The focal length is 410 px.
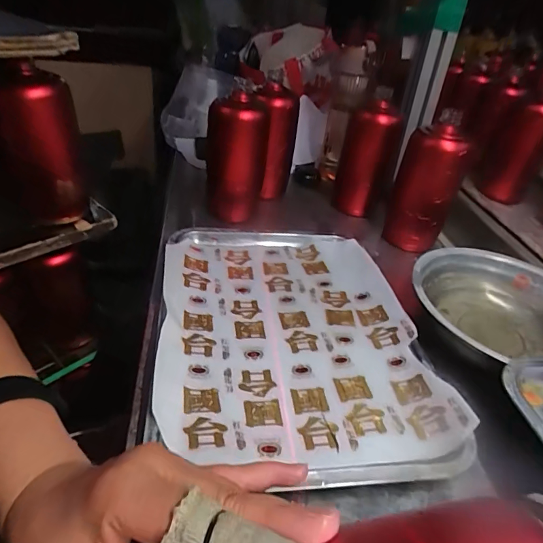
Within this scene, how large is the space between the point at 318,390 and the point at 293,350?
5.2 centimetres

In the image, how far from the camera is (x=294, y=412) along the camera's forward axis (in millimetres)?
358

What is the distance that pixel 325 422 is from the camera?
0.353 metres

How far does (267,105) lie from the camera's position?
23.06 inches

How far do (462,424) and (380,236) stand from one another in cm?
34.5

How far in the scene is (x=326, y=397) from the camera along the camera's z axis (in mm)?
375

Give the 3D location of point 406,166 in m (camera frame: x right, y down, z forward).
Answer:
(0.199, -0.155, 0.607)

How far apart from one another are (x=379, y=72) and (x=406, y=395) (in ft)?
2.039

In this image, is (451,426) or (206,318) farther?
(206,318)

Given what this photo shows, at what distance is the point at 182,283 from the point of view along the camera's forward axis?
1.538 feet

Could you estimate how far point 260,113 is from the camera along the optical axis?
0.535 m

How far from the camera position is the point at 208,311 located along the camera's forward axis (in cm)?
44.9

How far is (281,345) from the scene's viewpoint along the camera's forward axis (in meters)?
0.423

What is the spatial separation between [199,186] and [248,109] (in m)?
0.289

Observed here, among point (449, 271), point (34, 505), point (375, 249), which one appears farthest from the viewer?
point (375, 249)

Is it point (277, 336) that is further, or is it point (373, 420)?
point (277, 336)

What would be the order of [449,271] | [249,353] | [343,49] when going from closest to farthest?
[249,353] → [449,271] → [343,49]

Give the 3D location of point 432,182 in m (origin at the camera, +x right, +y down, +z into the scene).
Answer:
(0.245, -0.135, 0.630)

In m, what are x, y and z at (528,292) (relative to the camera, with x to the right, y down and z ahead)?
(0.317, 0.026, 0.512)

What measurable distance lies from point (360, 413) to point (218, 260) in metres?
0.263

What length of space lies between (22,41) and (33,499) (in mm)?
386

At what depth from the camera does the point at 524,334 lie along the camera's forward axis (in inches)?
19.19

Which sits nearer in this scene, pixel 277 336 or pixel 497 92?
pixel 277 336
